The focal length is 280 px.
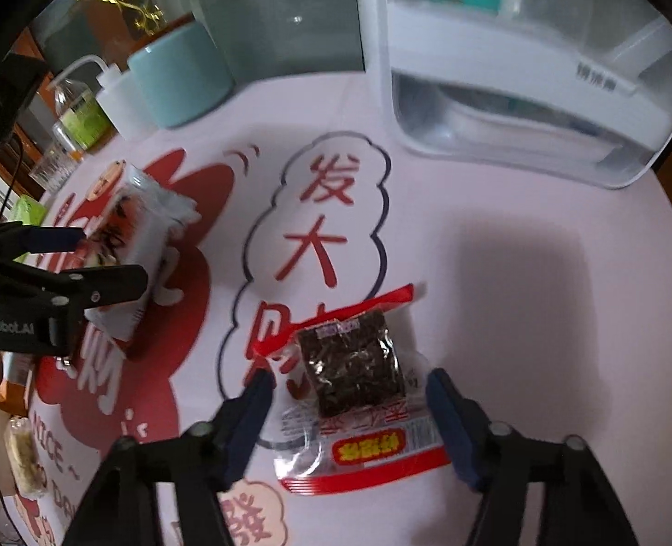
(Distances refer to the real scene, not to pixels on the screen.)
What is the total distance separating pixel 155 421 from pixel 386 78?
24.4 cm

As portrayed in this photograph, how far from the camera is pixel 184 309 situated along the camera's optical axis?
15.9 centimetres

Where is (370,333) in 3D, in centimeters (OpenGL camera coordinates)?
(1.4, -2.5, -11.4)

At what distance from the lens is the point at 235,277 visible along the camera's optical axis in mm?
163

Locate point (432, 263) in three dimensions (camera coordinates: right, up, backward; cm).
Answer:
(5.2, 0.6, -14.8)

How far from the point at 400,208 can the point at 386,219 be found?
1.2cm

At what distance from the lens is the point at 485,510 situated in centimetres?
3.9

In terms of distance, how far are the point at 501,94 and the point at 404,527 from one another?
0.231 metres

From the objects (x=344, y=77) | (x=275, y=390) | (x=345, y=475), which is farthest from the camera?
(x=344, y=77)

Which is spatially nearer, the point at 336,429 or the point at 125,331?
the point at 336,429

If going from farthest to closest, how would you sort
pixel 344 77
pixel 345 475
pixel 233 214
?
pixel 344 77
pixel 233 214
pixel 345 475

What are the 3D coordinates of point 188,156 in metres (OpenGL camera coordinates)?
(-0.148, 0.119, -0.238)

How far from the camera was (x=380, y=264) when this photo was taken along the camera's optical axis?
15.3cm

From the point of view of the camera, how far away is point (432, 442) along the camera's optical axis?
0.101 m

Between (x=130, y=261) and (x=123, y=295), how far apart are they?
0.049 meters

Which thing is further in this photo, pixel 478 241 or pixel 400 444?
pixel 478 241

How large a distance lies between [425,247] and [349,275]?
0.151ft

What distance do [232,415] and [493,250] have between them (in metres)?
0.155

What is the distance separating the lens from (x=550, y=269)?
0.446ft

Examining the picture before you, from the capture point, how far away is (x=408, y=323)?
136 millimetres

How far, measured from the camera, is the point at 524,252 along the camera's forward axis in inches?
5.63

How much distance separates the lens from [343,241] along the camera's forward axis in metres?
0.163
